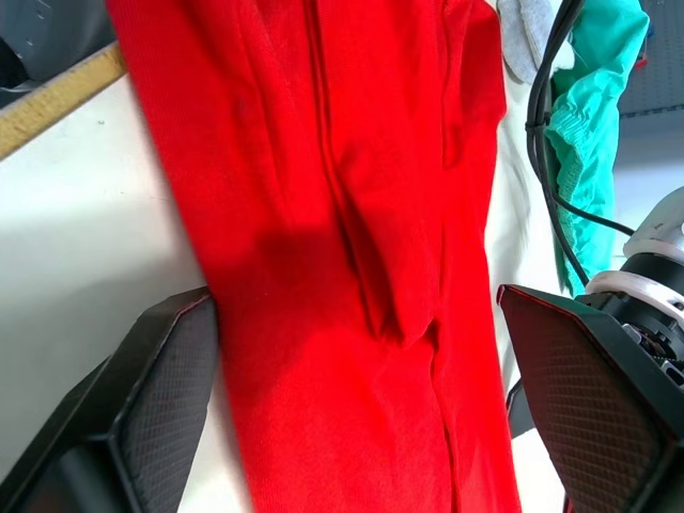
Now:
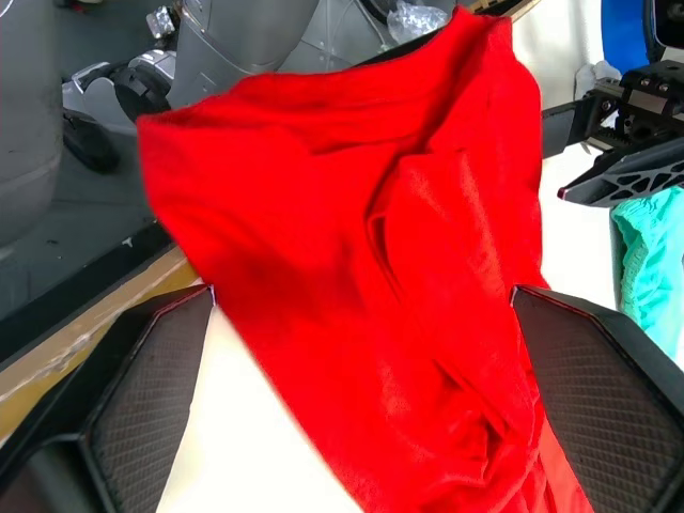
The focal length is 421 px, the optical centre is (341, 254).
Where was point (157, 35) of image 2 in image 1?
out of view
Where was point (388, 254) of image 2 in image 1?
moved
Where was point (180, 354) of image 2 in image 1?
on the gripper
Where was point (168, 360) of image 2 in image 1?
on the gripper
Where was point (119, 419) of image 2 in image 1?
on the gripper
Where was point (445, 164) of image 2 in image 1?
moved
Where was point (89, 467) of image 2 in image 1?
on the gripper
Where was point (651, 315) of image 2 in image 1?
[585, 236]
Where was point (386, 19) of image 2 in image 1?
out of view
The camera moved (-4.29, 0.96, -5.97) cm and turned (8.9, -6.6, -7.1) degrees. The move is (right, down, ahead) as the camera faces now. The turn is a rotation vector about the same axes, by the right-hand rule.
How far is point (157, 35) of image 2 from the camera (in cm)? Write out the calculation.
In image 1: out of view, so can't triangulate
Estimated depth ≈ 77.7 cm
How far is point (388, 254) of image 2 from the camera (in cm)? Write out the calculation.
In image 1: it moved, so can't triangulate
Estimated depth ≈ 12.9 cm
